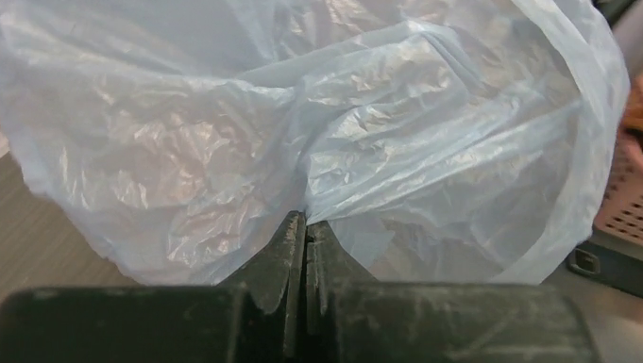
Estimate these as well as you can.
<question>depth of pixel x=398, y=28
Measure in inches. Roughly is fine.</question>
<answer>approx. 7 in</answer>
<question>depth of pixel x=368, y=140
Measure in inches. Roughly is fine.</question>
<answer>approx. 6 in</answer>
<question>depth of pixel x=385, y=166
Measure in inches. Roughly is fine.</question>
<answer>approx. 6 in</answer>
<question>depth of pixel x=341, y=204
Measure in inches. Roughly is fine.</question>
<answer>approx. 6 in</answer>
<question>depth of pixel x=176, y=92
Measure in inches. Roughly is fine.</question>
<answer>approx. 6 in</answer>
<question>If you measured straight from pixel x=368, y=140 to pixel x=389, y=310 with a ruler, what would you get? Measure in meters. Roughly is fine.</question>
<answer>approx. 0.12 m</answer>
